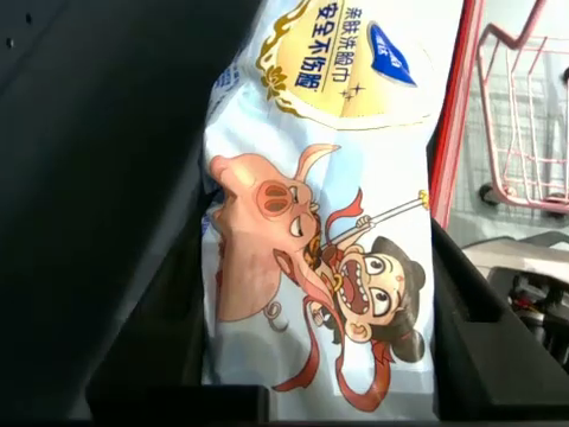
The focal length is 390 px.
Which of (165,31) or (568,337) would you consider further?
(568,337)

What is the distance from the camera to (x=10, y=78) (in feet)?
0.89

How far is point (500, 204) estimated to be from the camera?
1.15 m

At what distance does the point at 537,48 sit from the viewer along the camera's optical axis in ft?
4.47

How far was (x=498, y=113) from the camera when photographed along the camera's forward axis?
49.72 inches

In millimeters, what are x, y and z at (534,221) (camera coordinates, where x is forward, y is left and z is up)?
(1127, -716, -23)

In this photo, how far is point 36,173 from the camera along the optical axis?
0.812ft

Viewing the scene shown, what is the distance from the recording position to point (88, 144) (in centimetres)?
25.7

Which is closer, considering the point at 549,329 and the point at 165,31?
the point at 165,31

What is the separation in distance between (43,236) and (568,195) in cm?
132.6

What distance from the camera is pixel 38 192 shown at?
0.798 feet

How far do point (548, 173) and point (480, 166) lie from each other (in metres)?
0.20

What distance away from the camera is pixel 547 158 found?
47.57 inches

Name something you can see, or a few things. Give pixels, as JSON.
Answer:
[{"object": "pink wire cart", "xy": [557, 120]}]

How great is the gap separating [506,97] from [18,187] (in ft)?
4.66

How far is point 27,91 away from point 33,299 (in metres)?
0.15

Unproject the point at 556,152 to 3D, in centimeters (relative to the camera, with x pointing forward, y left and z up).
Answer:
(121.9, -84.2, 18.9)
